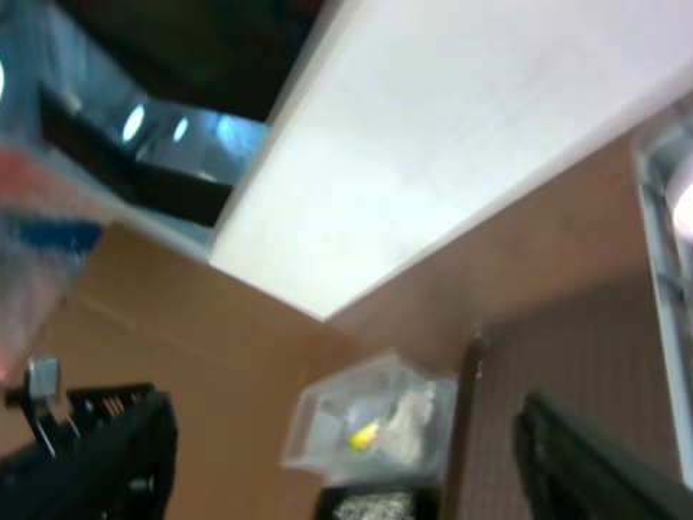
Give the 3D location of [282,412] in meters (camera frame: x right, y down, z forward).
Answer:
(-0.163, 0.385, 1.182)

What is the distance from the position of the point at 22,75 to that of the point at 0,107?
15.3 centimetres

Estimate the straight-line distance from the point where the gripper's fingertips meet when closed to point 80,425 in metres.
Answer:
0.418

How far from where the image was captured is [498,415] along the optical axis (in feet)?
1.782

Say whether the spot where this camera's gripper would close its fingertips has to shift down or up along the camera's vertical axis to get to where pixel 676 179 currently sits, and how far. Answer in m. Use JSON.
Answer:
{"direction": "up", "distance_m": 0.101}

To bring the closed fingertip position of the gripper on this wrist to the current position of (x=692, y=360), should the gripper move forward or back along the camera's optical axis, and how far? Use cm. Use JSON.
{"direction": "forward", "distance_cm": 20.0}

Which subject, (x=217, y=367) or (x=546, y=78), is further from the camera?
(x=217, y=367)

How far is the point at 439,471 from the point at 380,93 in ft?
1.658

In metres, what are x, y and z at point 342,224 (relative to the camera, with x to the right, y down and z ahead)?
(-0.008, -0.070, 0.932)

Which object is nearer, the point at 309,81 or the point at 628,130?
the point at 628,130

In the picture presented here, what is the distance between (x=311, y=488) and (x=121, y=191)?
83.1cm

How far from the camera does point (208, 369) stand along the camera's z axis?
1.134 m

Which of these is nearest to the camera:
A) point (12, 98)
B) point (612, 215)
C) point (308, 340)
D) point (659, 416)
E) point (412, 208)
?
point (659, 416)

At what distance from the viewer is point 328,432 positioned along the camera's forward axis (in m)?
0.841

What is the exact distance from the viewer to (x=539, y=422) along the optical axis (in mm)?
87

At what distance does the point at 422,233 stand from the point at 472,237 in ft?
0.356

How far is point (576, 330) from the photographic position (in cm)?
50.3

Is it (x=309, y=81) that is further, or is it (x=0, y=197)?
(x=0, y=197)

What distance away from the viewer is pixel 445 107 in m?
0.647

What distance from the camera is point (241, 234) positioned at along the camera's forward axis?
1084mm

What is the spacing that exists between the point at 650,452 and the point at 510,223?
40.2 centimetres

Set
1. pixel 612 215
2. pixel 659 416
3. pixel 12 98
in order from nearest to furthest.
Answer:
pixel 659 416 → pixel 612 215 → pixel 12 98

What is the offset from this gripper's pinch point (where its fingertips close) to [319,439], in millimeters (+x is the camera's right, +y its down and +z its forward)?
(-46, 284, 734)

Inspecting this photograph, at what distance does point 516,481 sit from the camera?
47.6 cm

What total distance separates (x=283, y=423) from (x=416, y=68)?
2.956ft

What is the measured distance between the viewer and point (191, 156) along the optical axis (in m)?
0.985

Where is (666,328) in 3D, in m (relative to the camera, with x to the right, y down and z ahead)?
(0.209, 0.045, 0.308)
